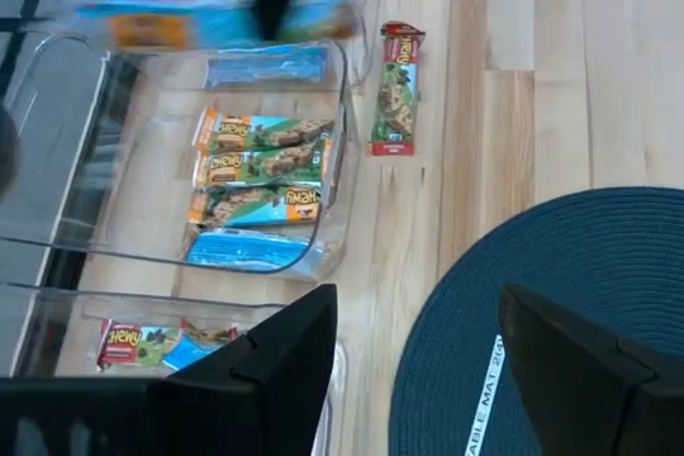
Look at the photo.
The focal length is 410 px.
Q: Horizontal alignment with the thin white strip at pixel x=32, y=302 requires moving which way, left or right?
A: Left.
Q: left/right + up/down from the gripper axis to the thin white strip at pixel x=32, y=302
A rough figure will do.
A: Left by 32 centimeters, down by 12 centimeters.
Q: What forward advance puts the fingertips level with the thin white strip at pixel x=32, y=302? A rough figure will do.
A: 22 centimeters.
